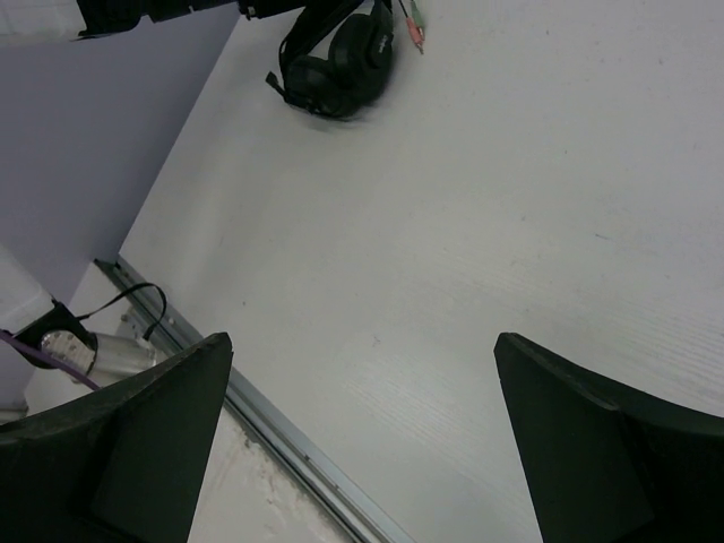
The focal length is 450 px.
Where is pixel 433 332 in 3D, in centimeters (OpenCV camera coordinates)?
(5.7, 4.9, 38.1)

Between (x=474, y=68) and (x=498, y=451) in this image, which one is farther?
(x=474, y=68)

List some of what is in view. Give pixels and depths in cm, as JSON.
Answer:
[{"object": "table", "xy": [475, 204], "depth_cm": 39.6}, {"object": "headphones", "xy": [339, 62], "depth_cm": 47.0}]

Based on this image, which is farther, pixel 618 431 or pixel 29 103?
pixel 29 103

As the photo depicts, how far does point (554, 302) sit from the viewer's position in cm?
33.3

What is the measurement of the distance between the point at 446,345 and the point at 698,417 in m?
0.29

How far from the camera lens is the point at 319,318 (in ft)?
1.50

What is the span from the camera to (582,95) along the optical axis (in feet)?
1.21

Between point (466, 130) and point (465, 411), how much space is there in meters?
0.26

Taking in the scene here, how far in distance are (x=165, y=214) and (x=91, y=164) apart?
15.2 cm

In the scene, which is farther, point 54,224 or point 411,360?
point 54,224

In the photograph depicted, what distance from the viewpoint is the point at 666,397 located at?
277 mm

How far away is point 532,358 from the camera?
12.0cm

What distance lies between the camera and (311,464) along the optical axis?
41.2 cm

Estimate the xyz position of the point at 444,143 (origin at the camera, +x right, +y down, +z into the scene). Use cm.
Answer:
(7.5, -12.9, 43.6)

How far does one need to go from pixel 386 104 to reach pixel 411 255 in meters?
0.19

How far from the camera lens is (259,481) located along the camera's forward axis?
17.02 inches

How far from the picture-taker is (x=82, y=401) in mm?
93
